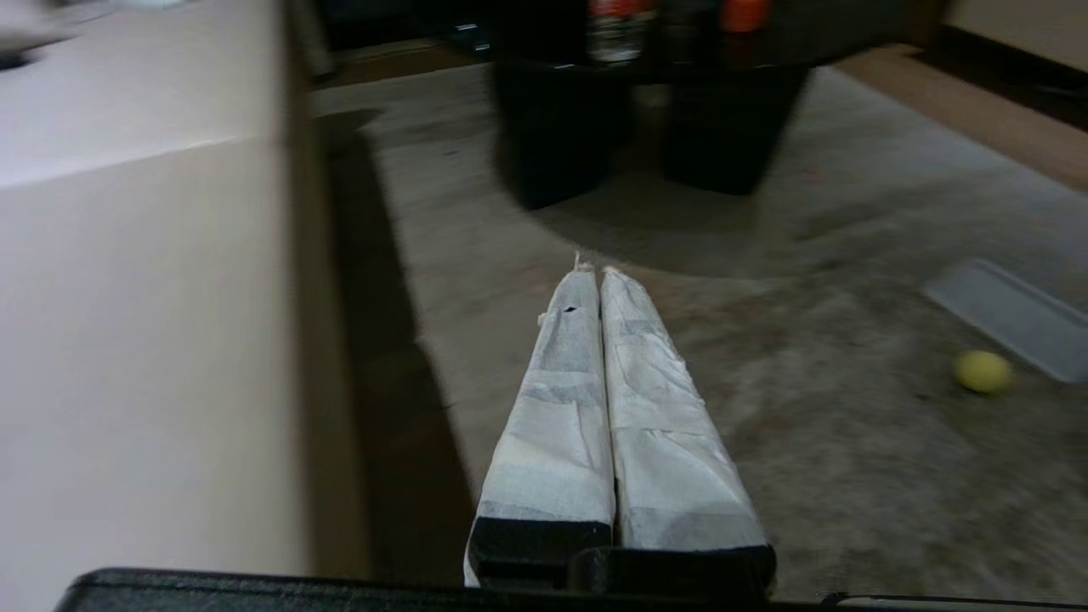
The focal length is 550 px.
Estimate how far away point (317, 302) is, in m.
0.64
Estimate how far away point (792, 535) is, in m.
0.74
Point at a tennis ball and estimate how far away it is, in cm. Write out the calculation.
Position in the image: (983, 371)
Edges: (979, 392), (987, 352)
Span in pixels = √((987 - 979)² + (392 - 352)²) = 41 px
True span ≈ 6.6 cm
Depth = focal length · true span / span in pixels = 550 · 6.6 / 41 = 88.5 cm
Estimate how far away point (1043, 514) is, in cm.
75.5
